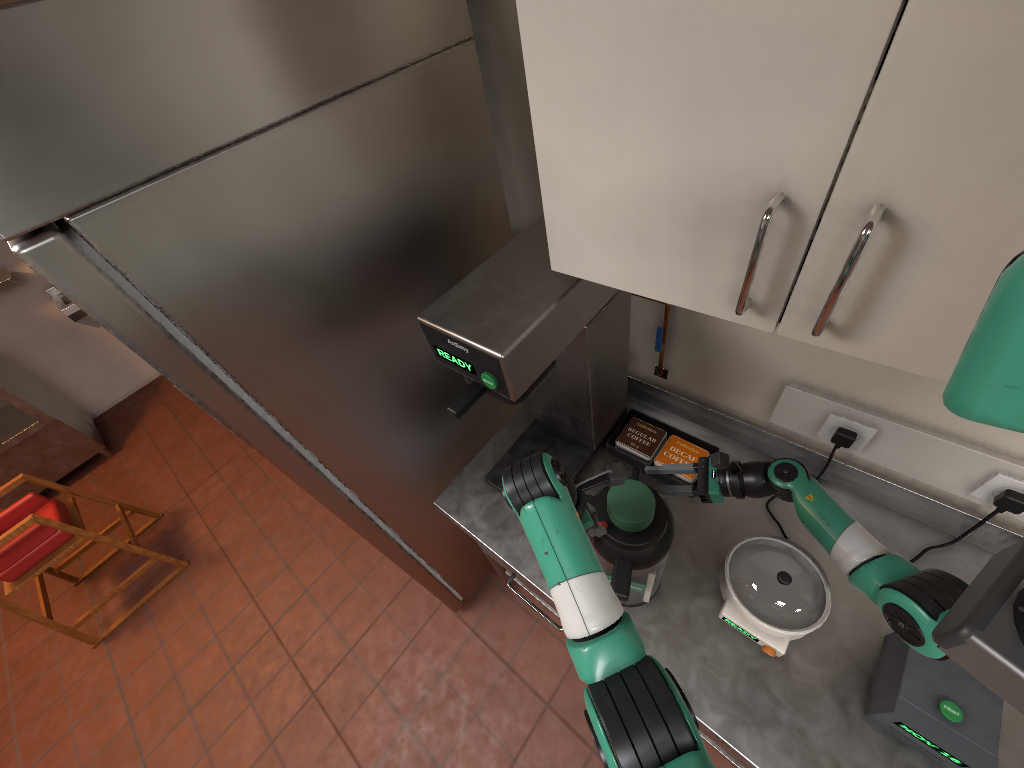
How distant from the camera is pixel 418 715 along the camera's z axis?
1.593 meters

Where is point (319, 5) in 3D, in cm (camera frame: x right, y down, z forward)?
(-28.0, -55.0, 58.7)

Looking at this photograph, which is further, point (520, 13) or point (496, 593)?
point (496, 593)

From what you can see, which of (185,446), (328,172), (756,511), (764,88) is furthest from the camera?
(185,446)

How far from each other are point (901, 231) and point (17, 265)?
170.20 inches

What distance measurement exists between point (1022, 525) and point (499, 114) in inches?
54.47

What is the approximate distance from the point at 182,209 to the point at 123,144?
0.085 metres

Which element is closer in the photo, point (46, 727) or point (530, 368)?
point (530, 368)

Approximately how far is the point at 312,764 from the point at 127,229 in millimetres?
1976

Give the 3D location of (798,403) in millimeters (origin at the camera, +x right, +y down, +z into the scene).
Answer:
(652, 44, 919)

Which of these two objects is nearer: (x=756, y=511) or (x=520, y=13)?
(x=520, y=13)

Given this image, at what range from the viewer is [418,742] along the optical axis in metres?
1.539

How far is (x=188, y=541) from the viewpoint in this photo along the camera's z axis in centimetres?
232.4

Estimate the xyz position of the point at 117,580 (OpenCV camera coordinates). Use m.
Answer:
(-2.191, 1.091, 2.243)

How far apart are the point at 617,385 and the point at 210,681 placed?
2.233 m

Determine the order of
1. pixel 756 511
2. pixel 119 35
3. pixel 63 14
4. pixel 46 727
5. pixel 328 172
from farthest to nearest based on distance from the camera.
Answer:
pixel 46 727 → pixel 756 511 → pixel 328 172 → pixel 119 35 → pixel 63 14

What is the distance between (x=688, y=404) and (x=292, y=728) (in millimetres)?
1998

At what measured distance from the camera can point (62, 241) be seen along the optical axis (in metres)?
0.487

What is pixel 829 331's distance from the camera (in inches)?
18.27

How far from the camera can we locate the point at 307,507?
2325mm

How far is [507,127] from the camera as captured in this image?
94.3 centimetres

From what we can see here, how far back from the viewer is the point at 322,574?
2045mm

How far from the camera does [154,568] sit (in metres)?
2.249
